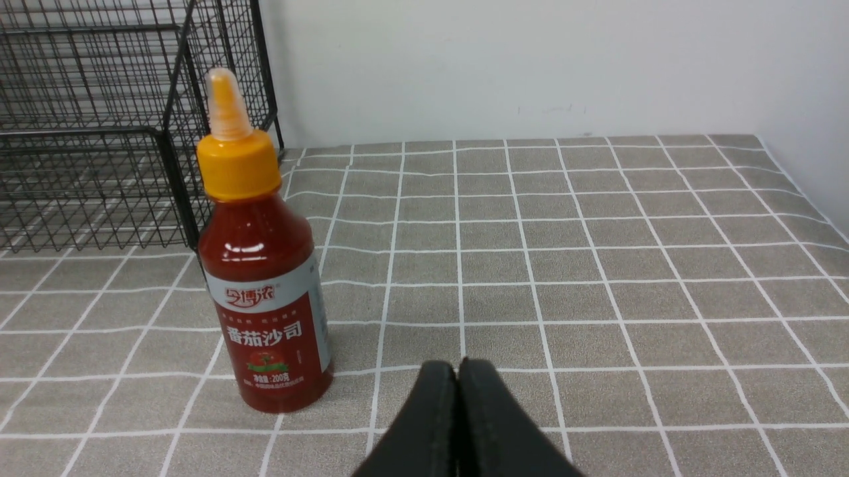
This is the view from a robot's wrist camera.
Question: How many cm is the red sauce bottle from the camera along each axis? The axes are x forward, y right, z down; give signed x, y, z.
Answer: (27.1, -8.1, 0.4)

